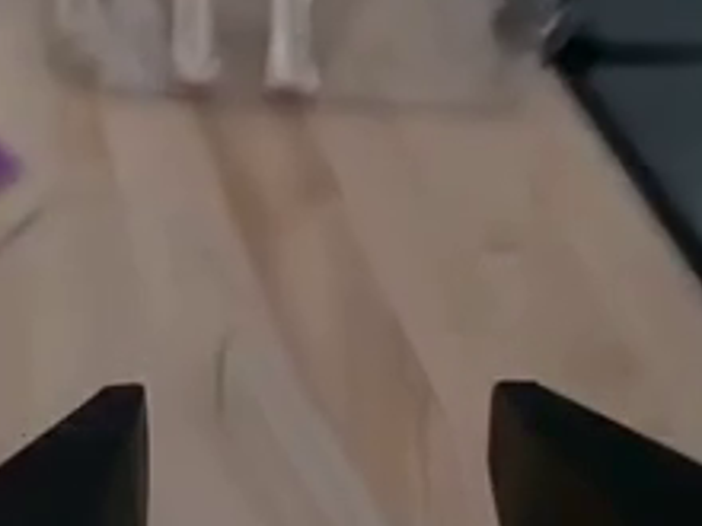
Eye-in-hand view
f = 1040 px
Behind the surface at (154, 511), at a greater camera distance, sits the surface at (141, 240), by 2.6 inches.
Relative to the camera, the surface at (374, 186) sits at a depth of 17.7 inches.
Going straight from the surface at (141, 240) to the surface at (161, 256) covers 0.4 inches.
Out of the surface at (668, 215) and the surface at (627, 457), the one further from the camera is the surface at (668, 215).
Depth comparison of the surface at (674, 90) and the surface at (161, 256): the farther is the surface at (674, 90).
